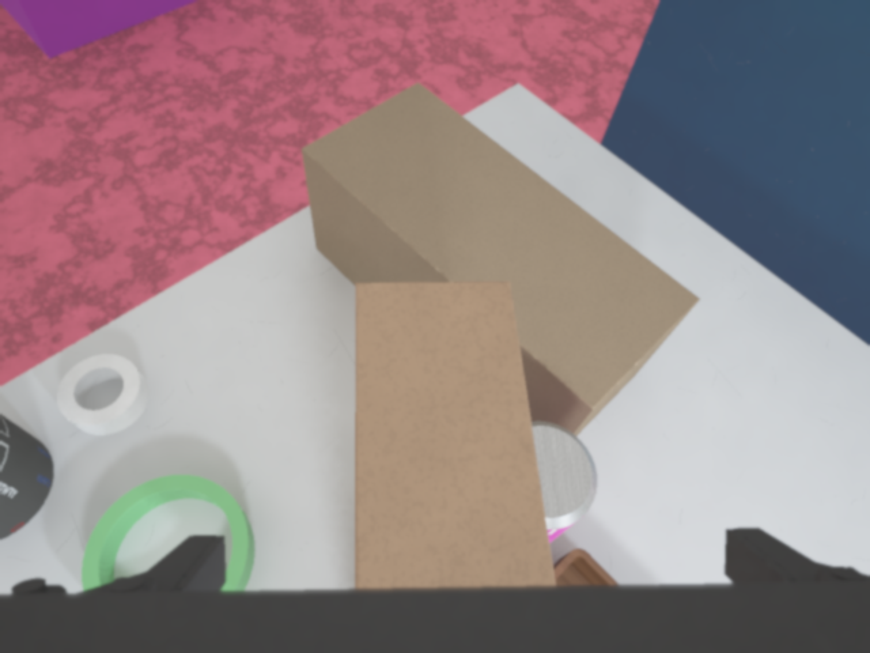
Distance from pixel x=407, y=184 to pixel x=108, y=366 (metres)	0.243 m
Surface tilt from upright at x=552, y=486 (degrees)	90°
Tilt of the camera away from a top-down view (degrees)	30°
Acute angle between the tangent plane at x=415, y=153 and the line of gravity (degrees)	90°
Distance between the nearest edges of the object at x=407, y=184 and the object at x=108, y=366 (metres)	0.166 m
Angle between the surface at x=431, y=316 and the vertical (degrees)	90°
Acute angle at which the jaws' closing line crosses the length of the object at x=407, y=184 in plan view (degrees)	47°
